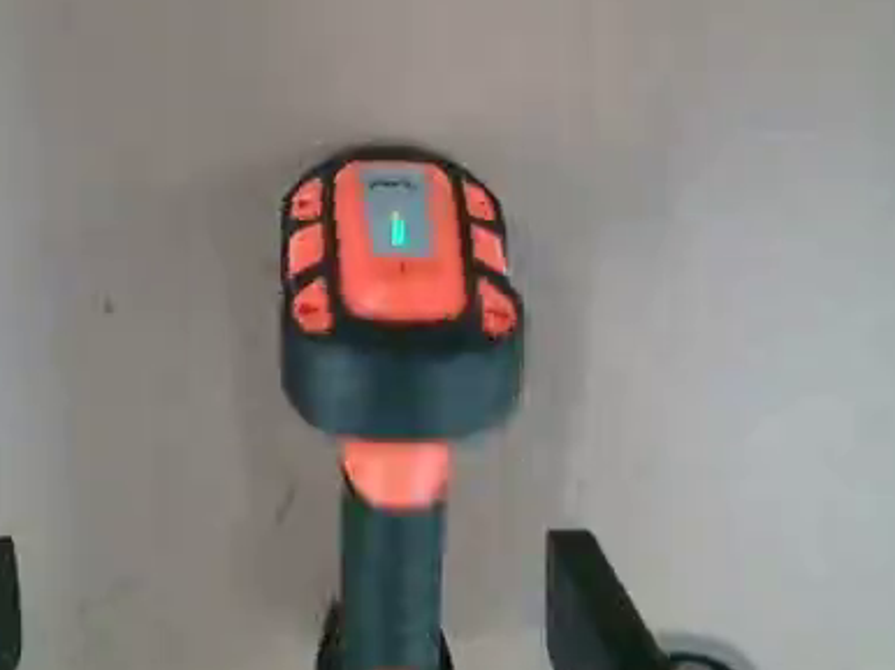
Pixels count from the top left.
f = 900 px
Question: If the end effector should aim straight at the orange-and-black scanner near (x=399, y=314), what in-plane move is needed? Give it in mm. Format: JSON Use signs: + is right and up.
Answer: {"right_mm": 25, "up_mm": 20}

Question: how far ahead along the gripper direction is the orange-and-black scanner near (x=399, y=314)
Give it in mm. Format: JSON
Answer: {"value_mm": 92}

